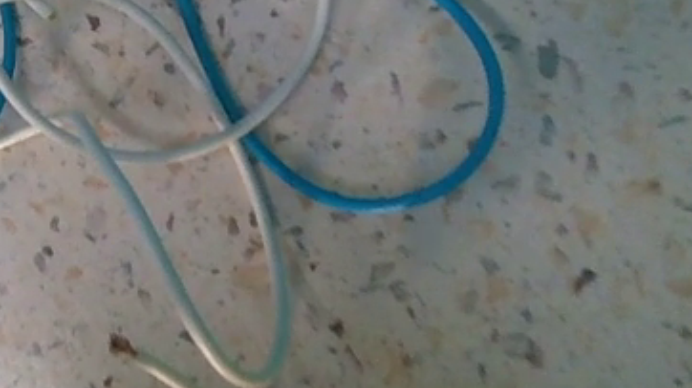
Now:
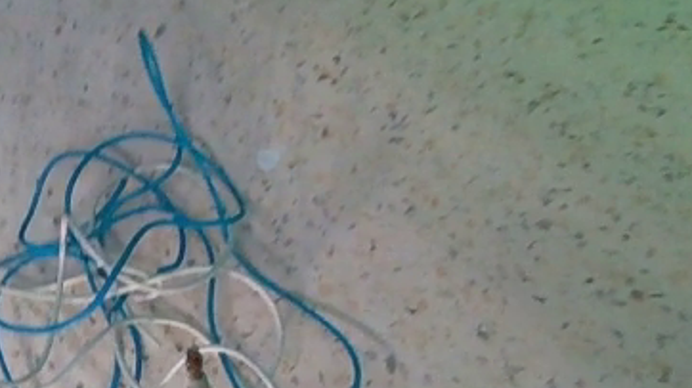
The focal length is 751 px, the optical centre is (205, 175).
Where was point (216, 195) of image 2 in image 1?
out of view
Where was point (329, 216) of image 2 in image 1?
out of view
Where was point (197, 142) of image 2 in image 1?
out of view
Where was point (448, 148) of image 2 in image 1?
out of view
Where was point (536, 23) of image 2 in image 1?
out of view
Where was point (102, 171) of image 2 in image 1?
out of view
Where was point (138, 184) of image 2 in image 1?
out of view
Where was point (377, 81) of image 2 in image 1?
out of view
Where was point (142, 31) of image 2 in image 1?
out of view
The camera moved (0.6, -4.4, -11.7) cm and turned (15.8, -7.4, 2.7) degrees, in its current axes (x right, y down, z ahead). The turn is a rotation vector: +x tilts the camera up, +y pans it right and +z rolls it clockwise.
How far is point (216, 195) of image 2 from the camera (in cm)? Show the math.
Same point in image 1: out of view, so can't triangulate
Depth by eye ≈ 24.1 cm
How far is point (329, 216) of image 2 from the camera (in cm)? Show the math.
Same point in image 1: out of view, so can't triangulate
Depth by eye ≈ 22.8 cm
